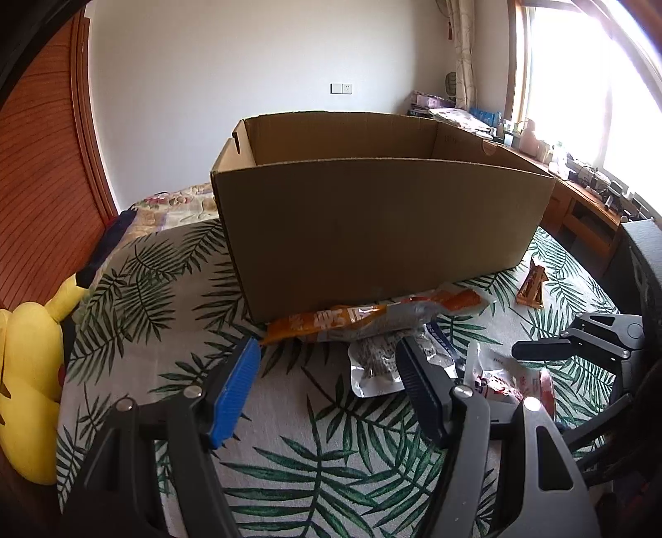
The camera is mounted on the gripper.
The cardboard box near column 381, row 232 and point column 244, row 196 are 8.4 centimetres apart.
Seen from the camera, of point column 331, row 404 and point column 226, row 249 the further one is point column 226, row 249.
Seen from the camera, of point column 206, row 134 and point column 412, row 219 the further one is point column 206, row 134.
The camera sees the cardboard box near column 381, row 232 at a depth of 15.5 centimetres.
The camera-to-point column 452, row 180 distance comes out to 13.9 centimetres.
